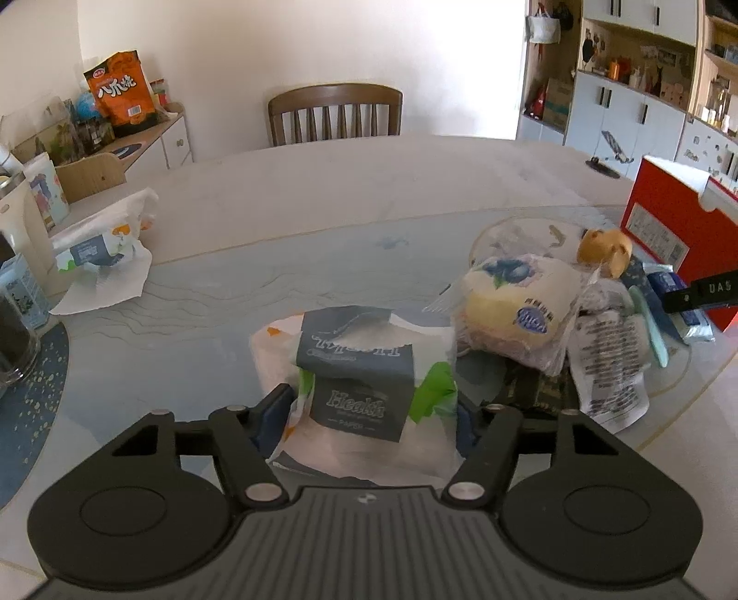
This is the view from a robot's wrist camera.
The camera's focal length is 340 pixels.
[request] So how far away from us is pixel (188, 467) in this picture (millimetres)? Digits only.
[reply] 157
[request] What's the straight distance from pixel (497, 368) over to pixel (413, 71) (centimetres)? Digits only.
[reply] 126.0
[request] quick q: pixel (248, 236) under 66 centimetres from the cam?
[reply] Yep
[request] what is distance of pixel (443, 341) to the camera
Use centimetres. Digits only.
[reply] 12.7
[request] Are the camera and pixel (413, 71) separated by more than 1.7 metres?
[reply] Nope
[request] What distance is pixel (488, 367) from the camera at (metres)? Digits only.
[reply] 0.212
